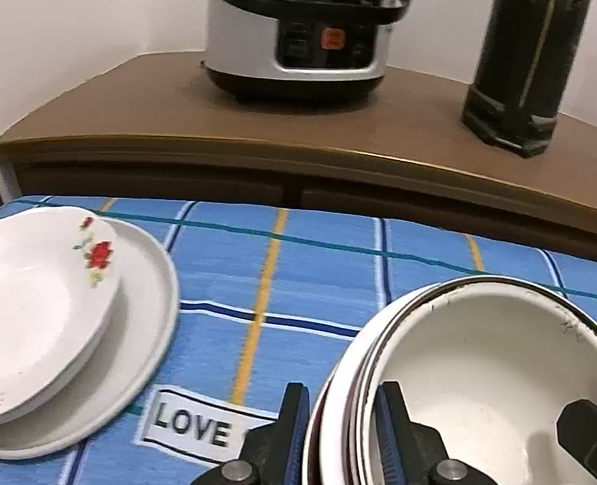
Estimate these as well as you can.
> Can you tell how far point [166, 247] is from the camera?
11.3 inches
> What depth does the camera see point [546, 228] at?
13.2 inches
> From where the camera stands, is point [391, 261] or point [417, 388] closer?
Point [417, 388]
